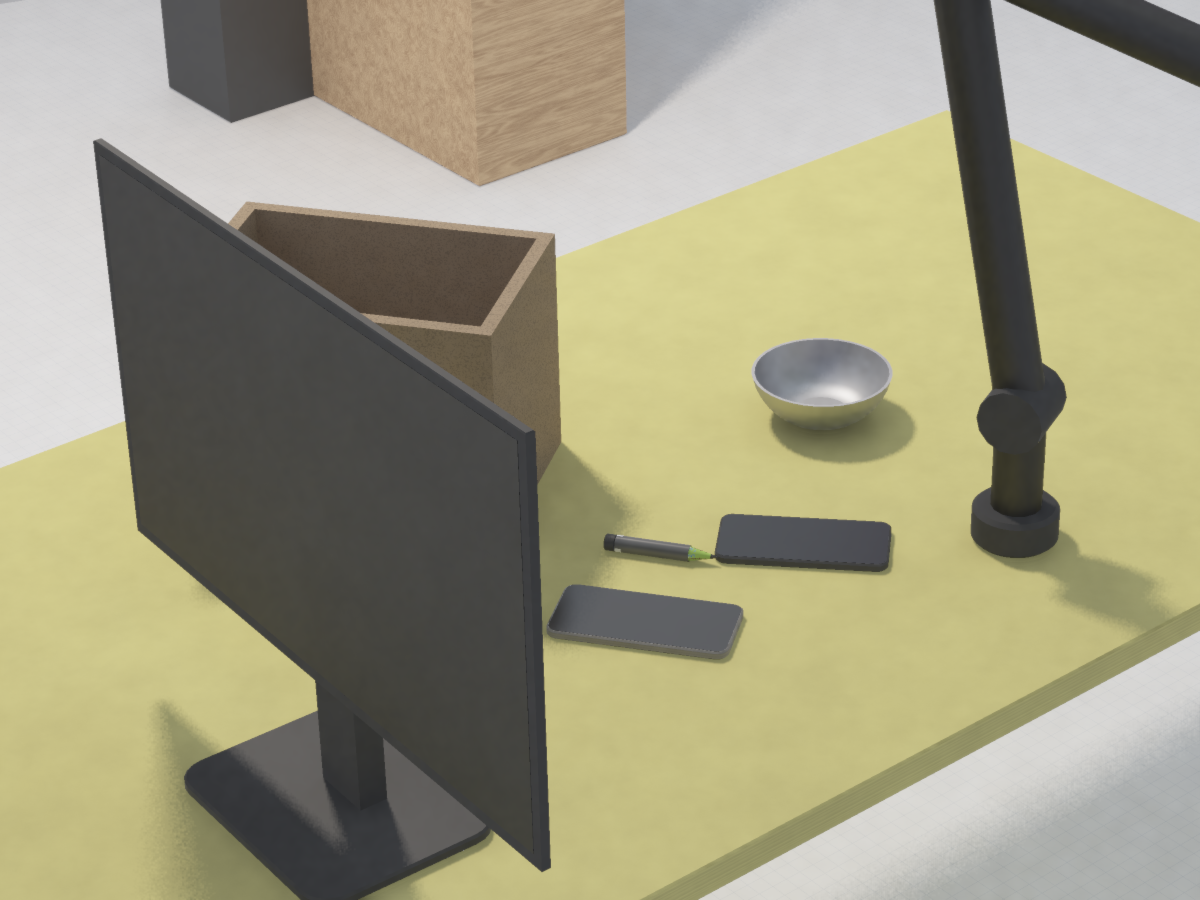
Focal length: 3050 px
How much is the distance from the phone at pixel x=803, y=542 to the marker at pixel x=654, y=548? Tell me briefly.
~0.13 m
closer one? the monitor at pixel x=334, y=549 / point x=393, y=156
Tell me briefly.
The monitor at pixel x=334, y=549 is in front.
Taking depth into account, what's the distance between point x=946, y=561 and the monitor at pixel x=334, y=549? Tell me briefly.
It comes to 0.67 m.
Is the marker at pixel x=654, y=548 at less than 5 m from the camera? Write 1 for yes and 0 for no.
1
